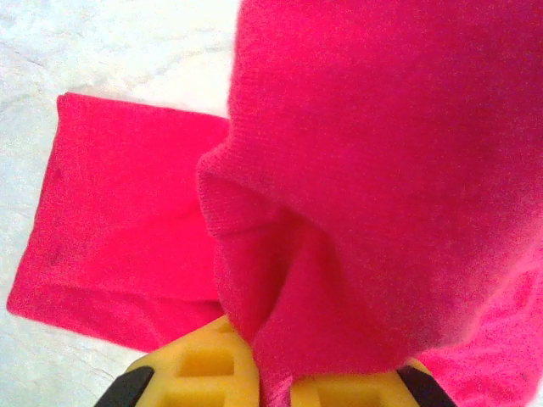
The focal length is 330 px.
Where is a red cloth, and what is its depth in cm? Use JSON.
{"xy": [115, 266], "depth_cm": 24.6}
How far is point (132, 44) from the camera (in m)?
0.249
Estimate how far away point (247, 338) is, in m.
0.074
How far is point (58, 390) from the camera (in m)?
0.266
